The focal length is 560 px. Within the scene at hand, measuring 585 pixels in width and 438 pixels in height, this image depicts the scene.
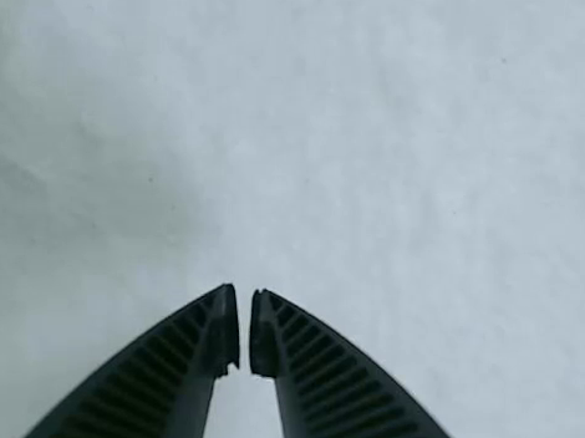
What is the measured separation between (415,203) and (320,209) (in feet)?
0.088

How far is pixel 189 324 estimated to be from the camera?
0.116 meters

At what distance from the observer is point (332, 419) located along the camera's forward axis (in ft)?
0.302

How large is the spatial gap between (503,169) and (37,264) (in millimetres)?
135

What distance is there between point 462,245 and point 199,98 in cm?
8.5

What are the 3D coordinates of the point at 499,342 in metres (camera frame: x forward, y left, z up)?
(0.177, -0.063, -0.038)

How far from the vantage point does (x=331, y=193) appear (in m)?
0.160

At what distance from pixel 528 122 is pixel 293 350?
0.318 ft

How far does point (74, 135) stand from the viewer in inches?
5.94

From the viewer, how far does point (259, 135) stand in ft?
0.502

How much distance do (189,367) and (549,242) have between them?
4.57 inches

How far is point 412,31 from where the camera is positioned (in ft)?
0.492

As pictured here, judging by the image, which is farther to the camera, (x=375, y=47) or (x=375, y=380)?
(x=375, y=47)

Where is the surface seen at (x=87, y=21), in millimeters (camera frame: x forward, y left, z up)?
(144, 53, 51)

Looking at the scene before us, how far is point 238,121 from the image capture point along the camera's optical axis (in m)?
0.152

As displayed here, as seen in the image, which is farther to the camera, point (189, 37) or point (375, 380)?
point (189, 37)

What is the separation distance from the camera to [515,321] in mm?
175

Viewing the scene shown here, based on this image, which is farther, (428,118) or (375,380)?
(428,118)

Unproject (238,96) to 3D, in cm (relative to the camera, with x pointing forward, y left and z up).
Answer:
(15.0, 1.4, 3.3)

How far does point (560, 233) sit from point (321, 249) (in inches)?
2.74

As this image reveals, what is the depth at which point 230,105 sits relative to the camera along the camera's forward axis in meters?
0.151
